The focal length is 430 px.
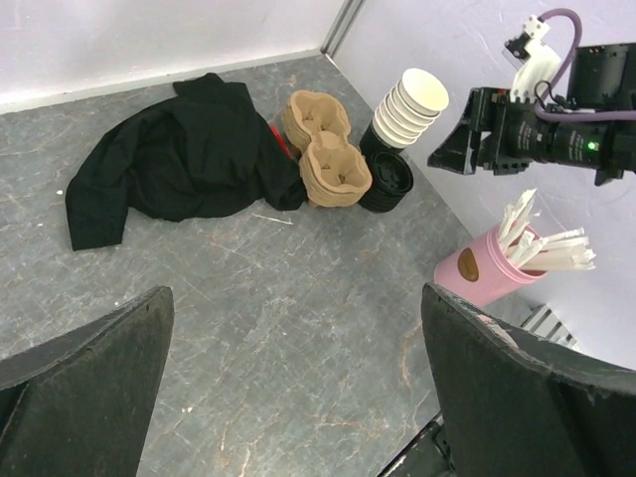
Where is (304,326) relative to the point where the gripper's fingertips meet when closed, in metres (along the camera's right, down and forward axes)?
(-0.012, 0.110, 0.483)

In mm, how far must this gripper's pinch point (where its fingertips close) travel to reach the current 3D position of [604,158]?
415

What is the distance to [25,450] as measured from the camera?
67mm

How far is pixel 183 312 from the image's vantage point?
0.566m

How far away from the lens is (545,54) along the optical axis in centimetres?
48.1

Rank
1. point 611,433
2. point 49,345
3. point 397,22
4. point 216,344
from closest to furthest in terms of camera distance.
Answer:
point 611,433 → point 49,345 → point 216,344 → point 397,22

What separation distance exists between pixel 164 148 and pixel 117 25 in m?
0.207

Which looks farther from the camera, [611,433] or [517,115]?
[517,115]

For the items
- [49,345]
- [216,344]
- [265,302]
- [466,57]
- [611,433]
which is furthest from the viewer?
[466,57]

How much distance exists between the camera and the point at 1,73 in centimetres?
57.4

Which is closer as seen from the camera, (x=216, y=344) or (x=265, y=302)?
(x=216, y=344)

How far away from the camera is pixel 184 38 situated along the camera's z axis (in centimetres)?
72.6

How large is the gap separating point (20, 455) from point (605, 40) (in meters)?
0.815

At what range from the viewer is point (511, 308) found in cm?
83.2

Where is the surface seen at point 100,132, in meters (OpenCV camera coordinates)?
(-0.334, -0.162, 0.644)

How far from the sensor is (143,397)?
118 millimetres

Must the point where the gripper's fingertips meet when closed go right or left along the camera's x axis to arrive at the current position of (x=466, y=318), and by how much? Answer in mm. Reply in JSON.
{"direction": "right", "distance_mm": 46}

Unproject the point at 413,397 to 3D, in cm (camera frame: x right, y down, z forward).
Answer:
(14.4, 24.1, 65.1)

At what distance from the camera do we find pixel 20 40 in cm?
55.4

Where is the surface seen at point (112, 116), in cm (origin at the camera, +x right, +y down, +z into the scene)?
(-32.6, -19.3, 66.6)

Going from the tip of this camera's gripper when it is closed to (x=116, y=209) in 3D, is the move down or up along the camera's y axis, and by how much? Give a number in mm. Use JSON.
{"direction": "up", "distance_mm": 58}

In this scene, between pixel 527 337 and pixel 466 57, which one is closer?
pixel 527 337

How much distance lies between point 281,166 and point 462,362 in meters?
0.606

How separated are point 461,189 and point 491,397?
86.5 cm

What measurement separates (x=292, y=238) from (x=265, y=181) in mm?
102

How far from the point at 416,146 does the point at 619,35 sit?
0.398 m

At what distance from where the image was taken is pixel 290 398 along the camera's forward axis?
573 mm
